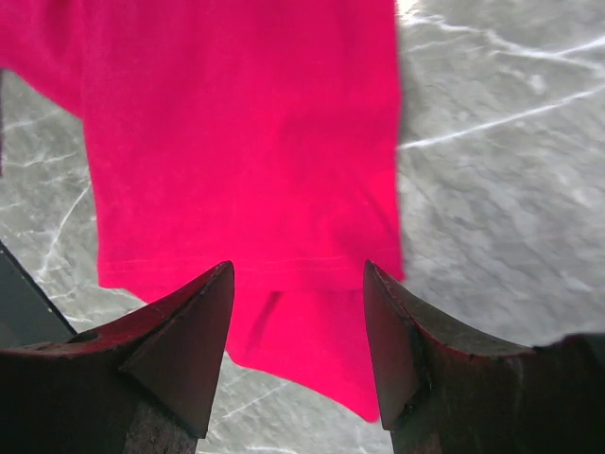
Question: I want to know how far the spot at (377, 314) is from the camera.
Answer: Around 11.4 cm.

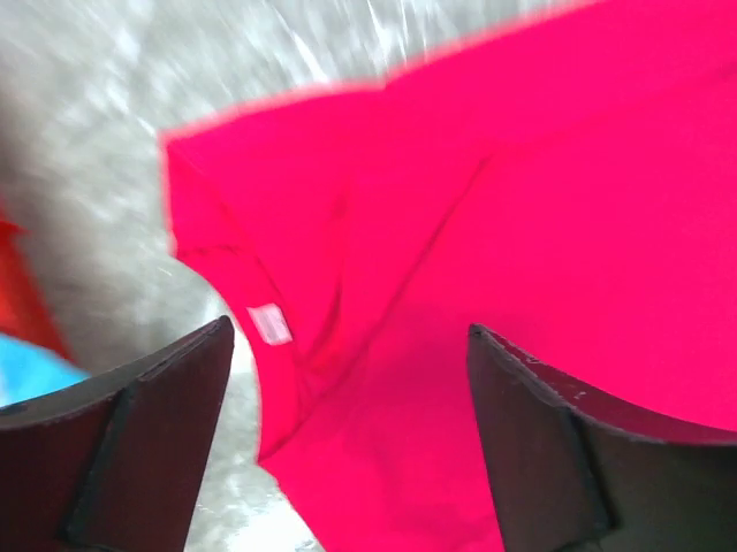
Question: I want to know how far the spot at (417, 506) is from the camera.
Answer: Around 30.1 cm.

